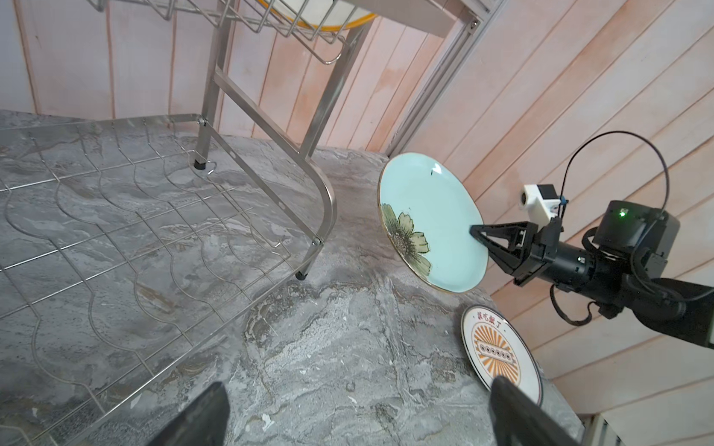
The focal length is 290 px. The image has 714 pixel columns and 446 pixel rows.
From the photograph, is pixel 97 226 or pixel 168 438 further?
pixel 97 226

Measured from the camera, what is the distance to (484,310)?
54.5cm

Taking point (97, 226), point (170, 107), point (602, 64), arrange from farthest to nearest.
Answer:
1. point (602, 64)
2. point (170, 107)
3. point (97, 226)

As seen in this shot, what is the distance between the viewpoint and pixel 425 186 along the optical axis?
1.407ft

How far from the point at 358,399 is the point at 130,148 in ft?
1.436

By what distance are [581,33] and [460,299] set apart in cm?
50.2

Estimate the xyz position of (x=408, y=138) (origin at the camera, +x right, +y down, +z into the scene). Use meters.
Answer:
(0.137, -0.209, 0.769)

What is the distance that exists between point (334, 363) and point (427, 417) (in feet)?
0.466

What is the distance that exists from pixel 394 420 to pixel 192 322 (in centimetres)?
25.7

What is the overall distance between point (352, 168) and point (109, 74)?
421 millimetres

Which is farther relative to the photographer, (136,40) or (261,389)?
(136,40)

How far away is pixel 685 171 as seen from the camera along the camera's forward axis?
445 mm

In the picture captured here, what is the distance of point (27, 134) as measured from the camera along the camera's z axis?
0.346 meters

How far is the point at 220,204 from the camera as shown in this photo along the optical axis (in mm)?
419

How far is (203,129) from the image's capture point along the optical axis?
0.398m

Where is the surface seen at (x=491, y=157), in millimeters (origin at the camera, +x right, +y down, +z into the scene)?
(301, -136, 643)

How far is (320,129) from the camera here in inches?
12.46

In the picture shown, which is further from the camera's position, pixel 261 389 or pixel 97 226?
pixel 97 226

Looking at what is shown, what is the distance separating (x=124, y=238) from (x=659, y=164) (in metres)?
0.775

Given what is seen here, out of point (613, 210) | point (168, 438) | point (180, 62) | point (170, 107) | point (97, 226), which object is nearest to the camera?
point (168, 438)

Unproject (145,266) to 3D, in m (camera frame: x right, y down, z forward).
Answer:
(-0.233, 0.045, 0.319)

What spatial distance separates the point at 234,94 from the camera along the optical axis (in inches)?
13.70

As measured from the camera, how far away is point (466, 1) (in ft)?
1.792
